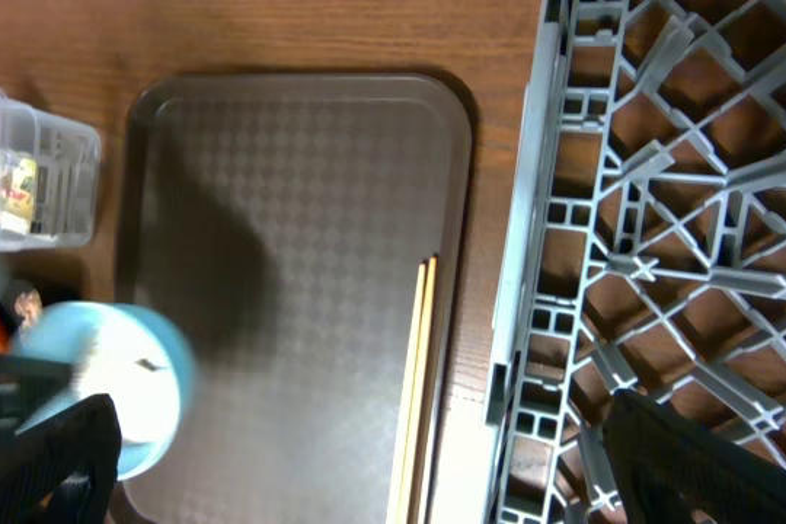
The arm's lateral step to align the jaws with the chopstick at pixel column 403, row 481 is 27 mm right.
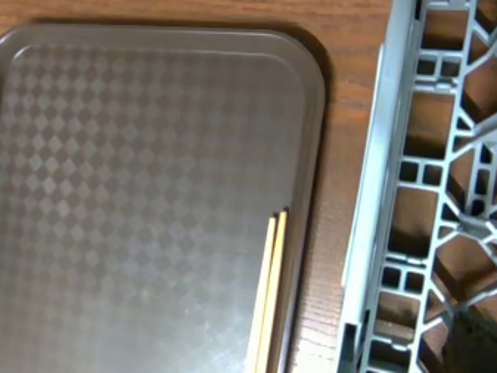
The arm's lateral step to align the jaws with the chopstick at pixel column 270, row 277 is 47 mm right.
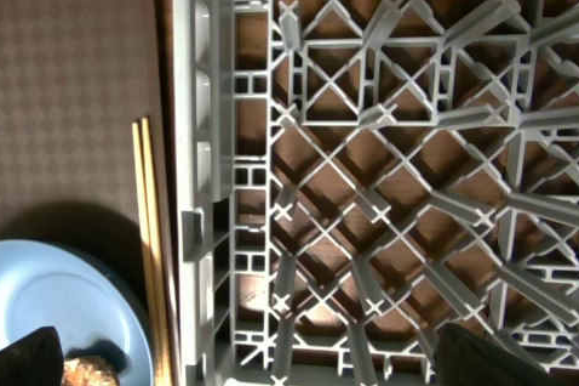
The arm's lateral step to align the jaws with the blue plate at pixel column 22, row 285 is 209 mm left.
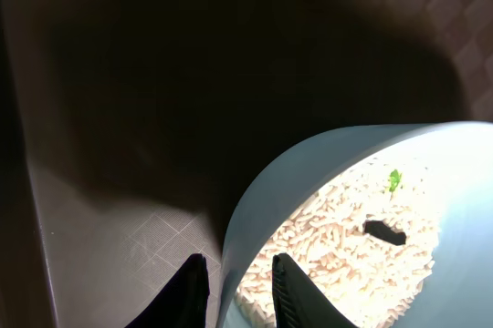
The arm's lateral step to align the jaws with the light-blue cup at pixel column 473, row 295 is 94 mm right.
